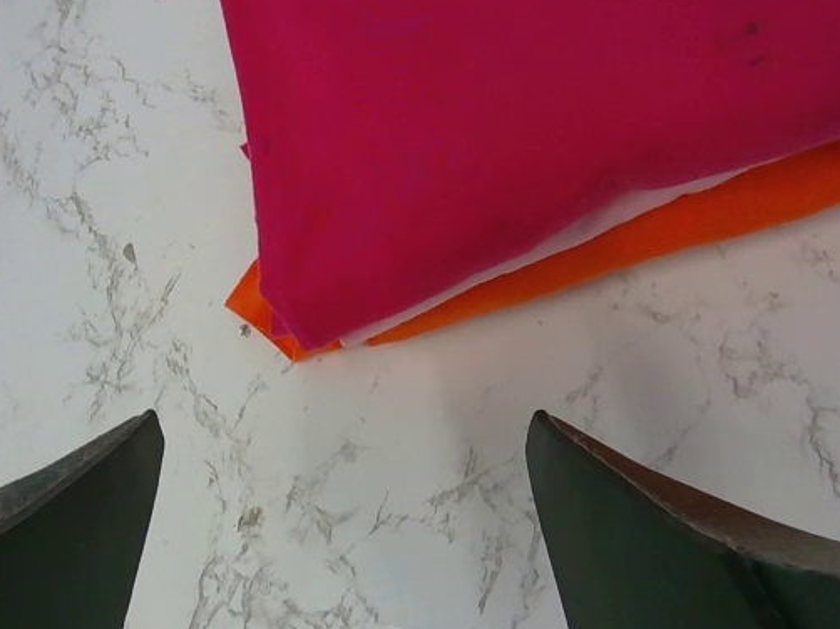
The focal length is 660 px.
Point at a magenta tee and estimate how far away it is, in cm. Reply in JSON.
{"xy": [537, 106], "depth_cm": 17.8}
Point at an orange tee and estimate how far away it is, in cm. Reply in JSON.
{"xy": [730, 214], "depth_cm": 20.8}
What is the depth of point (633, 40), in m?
0.176
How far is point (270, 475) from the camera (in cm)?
26.5
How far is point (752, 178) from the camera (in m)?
0.202
